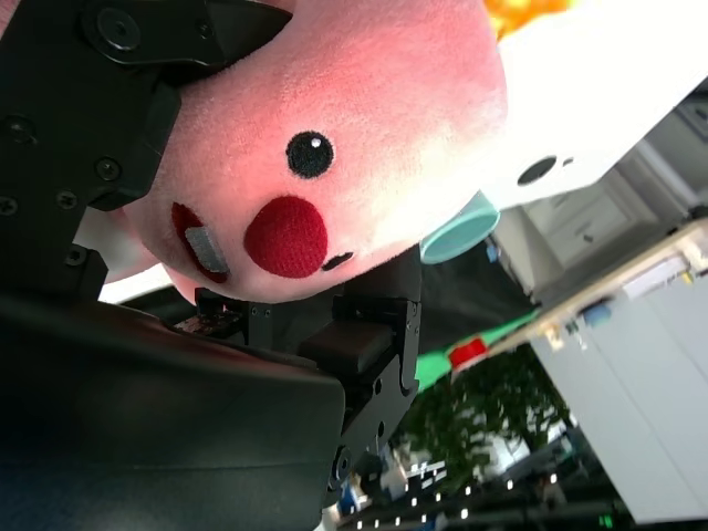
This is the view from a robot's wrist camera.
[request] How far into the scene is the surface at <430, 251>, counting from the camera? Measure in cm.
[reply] 38.1 cm or so.
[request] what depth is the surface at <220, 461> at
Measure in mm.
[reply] Maybe 68 mm.
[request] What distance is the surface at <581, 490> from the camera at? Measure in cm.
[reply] It's about 483.4 cm away.
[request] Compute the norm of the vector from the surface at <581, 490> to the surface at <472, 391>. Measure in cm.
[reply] 179.9 cm or so.
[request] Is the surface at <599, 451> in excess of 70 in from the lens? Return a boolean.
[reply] True
